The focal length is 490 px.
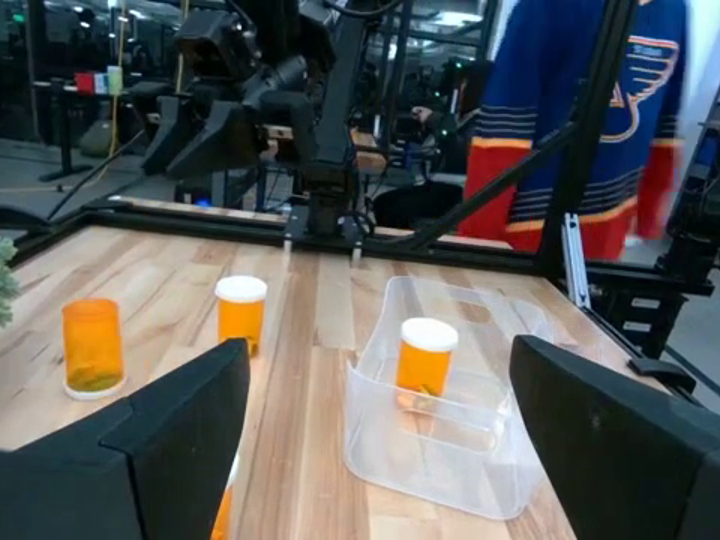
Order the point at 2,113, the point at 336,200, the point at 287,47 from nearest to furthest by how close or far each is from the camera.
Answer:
the point at 287,47, the point at 336,200, the point at 2,113

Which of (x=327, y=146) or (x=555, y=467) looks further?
(x=327, y=146)

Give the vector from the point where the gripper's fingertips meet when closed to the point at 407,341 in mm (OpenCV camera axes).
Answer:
(30, 35, 270)

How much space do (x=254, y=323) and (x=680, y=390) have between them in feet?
1.477

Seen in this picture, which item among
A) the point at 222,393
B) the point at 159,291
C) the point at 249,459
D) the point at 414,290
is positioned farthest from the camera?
the point at 414,290

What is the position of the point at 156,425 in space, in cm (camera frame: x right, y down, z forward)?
(-2.8, 2.1, 6.5)

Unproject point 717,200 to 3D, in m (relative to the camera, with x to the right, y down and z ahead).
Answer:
(0.555, -0.108, 0.771)

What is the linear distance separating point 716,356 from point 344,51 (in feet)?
8.794

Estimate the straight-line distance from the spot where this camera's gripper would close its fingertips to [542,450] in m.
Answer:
0.036

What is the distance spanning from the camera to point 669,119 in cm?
91.6

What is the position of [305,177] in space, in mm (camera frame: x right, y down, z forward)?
(-81, -135, 710)

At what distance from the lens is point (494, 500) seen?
318mm

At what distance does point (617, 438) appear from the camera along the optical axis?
72mm

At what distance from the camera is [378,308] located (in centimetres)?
60.9

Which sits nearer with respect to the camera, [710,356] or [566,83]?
[566,83]

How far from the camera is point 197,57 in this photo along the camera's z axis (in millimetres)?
396

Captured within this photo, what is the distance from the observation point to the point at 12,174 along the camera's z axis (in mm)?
3457

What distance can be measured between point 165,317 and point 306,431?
229 mm

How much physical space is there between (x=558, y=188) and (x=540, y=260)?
0.389 feet

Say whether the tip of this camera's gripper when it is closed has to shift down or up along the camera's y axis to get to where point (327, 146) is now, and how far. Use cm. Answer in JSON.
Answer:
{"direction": "up", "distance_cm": 19.5}

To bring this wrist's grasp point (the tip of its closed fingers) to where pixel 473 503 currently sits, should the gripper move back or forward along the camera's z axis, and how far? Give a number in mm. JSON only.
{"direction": "forward", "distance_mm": 211}

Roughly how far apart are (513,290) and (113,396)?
0.562 m

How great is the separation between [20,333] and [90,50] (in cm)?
397.4

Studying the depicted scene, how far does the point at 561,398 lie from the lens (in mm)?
86

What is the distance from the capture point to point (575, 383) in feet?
0.270

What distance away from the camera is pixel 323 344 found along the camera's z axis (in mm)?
503
